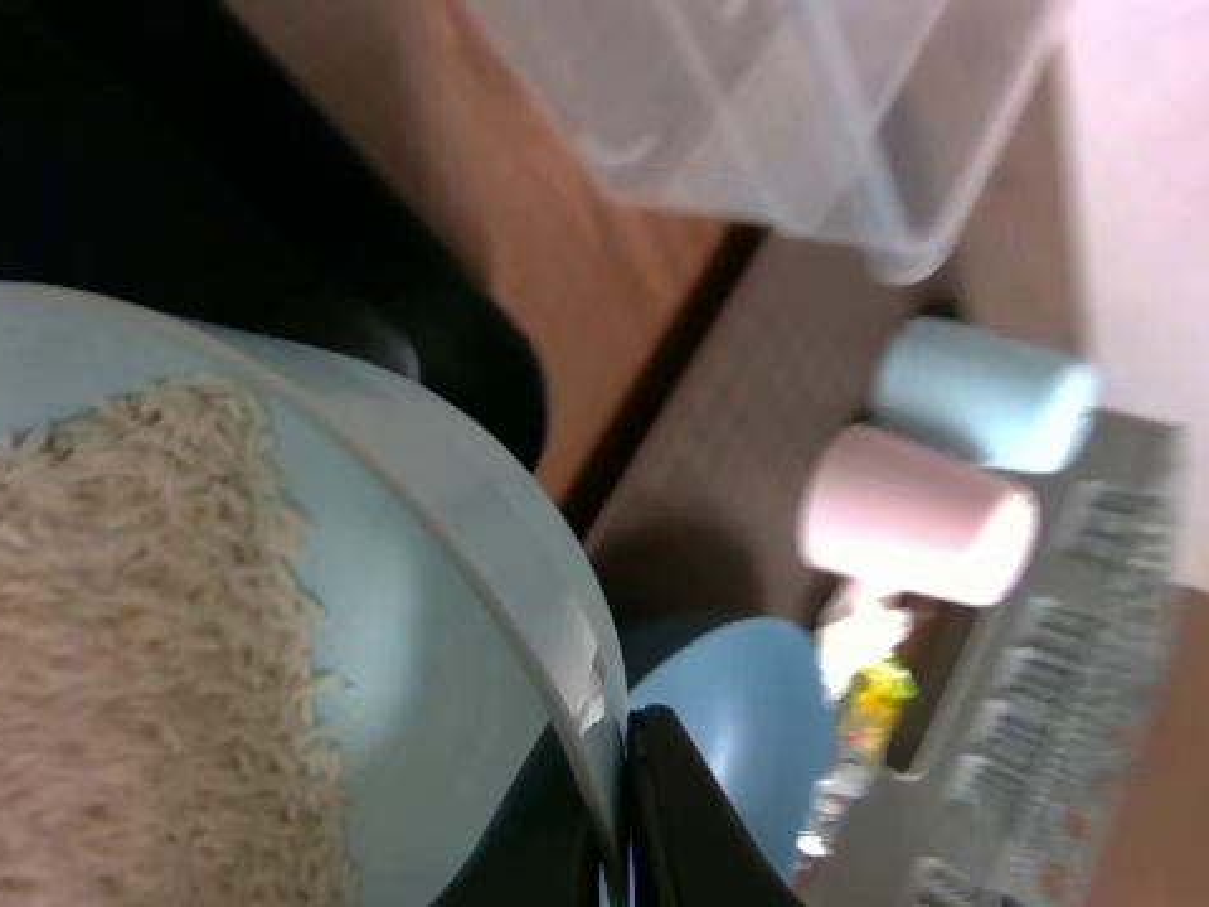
Give me the longest visible dimension of the pale pink cup at (918, 525). Use inches. A rough figure will do. -> The span of the pale pink cup at (918, 525) along its longest direction is 4 inches.
The pale pink cup at (918, 525) and the light-blue cup at (978, 394): distance? Use inches. A rough figure will do. -> As the crow flies, the pale pink cup at (918, 525) to the light-blue cup at (978, 394) is 3 inches.
For a 4 inches opening, is the pale pink cup at (918, 525) narrow enough? (Y/N) -> Y.
